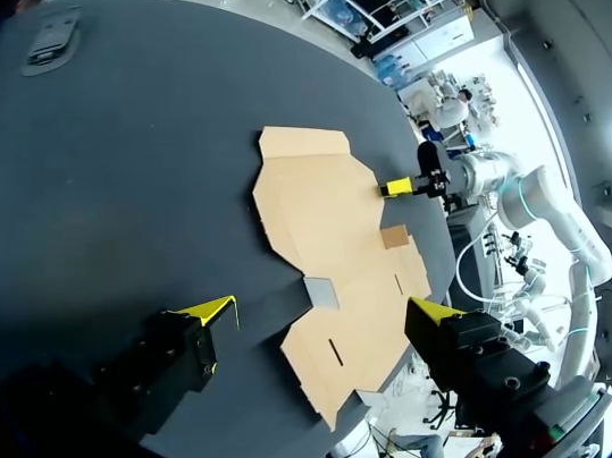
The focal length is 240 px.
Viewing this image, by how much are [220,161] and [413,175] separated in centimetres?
53.2

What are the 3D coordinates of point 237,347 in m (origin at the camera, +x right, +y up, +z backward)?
(-0.063, -0.109, -0.195)

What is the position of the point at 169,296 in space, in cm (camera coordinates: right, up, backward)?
(-11.2, -5.6, -16.8)

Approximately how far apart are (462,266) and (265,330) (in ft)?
4.099

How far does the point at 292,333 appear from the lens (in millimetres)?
222

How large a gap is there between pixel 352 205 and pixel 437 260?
1.234ft

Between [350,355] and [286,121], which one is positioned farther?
[286,121]

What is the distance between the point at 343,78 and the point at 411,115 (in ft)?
12.219

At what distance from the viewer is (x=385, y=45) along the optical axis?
284.6cm

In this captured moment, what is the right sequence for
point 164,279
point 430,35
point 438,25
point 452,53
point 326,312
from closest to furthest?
point 164,279 < point 326,312 < point 438,25 < point 430,35 < point 452,53

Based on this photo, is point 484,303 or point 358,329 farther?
point 484,303

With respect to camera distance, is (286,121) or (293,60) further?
(293,60)

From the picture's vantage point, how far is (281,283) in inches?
9.64

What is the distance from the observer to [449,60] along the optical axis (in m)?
3.014

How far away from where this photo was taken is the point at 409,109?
3369 mm

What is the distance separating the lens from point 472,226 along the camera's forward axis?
3.836ft

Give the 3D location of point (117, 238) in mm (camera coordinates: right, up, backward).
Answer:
(-151, -10, -148)

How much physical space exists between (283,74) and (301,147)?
0.145m

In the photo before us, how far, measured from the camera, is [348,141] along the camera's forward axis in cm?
40.2

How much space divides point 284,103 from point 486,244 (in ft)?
5.775

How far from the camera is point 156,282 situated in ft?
0.535

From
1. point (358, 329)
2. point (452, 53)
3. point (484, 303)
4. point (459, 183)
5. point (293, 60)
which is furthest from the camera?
point (452, 53)

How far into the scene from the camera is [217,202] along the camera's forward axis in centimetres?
21.8
